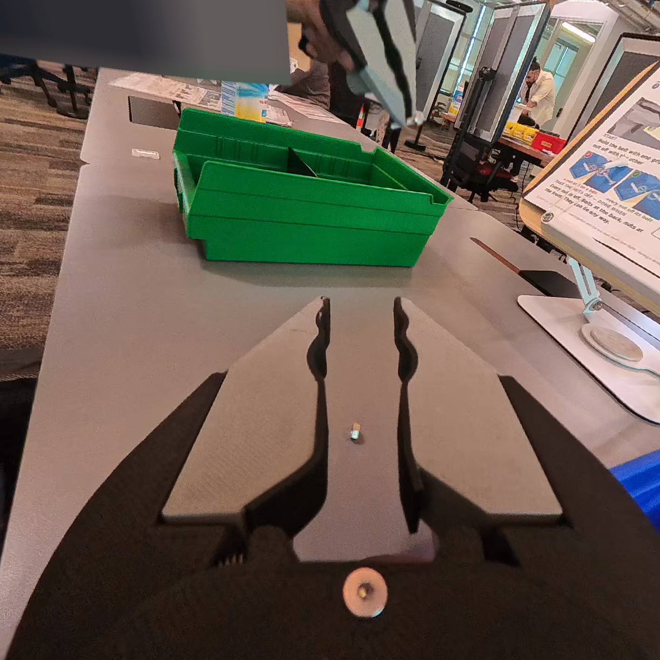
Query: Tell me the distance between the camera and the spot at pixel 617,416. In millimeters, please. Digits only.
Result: 335
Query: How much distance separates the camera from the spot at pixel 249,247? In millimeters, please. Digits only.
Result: 407
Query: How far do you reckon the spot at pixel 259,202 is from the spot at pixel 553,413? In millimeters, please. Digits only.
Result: 340
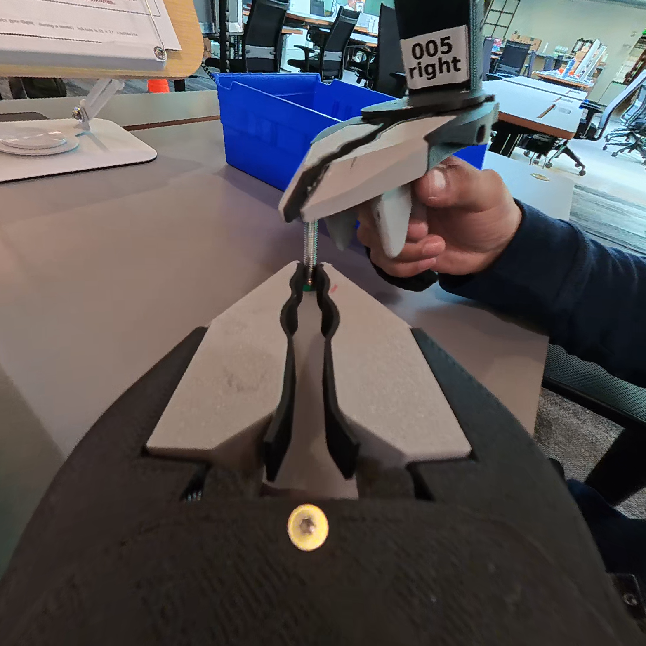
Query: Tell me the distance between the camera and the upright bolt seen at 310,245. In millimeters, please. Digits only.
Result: 132
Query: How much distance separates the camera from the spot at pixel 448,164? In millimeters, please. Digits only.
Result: 182
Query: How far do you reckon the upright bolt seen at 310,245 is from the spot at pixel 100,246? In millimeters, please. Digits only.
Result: 228
